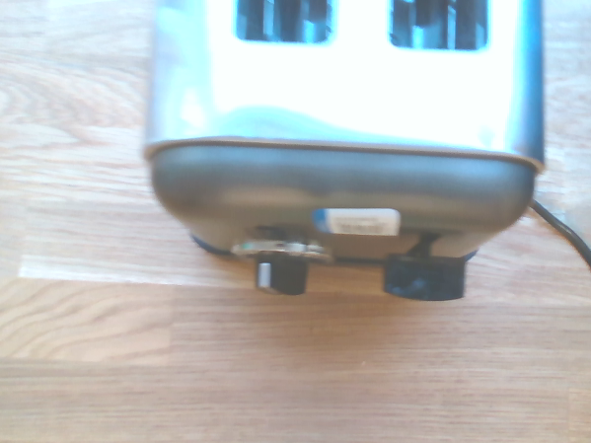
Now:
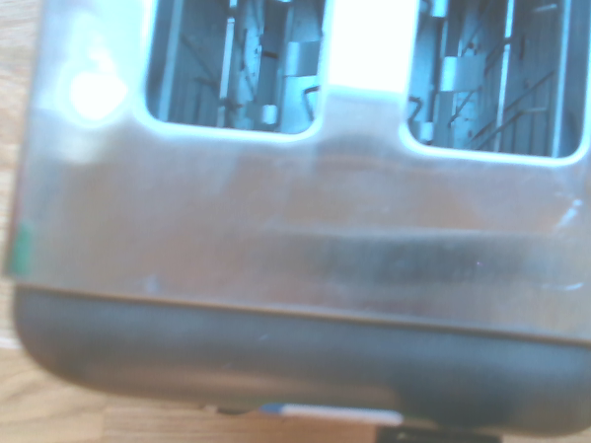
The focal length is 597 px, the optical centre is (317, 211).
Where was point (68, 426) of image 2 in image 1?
[135, 341]
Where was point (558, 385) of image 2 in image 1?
[490, 185]
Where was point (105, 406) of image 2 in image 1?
[164, 323]
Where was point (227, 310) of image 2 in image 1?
[286, 146]
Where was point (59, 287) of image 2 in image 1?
[183, 138]
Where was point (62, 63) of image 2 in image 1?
[177, 9]
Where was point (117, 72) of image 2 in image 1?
[213, 11]
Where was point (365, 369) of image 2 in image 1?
[371, 180]
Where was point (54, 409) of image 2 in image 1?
[123, 328]
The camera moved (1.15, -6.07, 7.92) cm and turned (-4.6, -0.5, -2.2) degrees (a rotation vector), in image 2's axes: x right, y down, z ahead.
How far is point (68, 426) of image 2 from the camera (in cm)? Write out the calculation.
Same point in image 1: (135, 341)
Lens distortion: small
With the camera's turn undone = (135, 341) rotated by (4.6, 0.5, 2.2) degrees = (139, 284)
Parallax in y = 284 - 426 = -142 px
Pixels from centre = 284 - 211 = 73 px
Depth = (focal length × move down - pixels from centre × move ahead) / parallax = (597 × (-6.07) - 73 × 7.92) / (-142) = (-3623.79 - 578.16) / (-142) = -4201.95 / (-142) = 29.6 cm
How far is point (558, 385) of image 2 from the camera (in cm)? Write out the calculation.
Same point in image 1: (490, 185)
Lens distortion: small
With the camera's turn undone = (490, 185) rotated by (4.6, 0.5, 2.2) degrees = (499, 143)
Parallax in y = 143 - 385 = -242 px
Pixels from centre = 143 - 211 = -68 px
Depth = (focal length × move down - pixels from centre × move ahead) / parallax = (597 × (-6.07) - (-68) × 7.92) / (-242) = (-3623.79 - (-538.56)) / (-242) = -3085.23 / (-242) = 12.7 cm
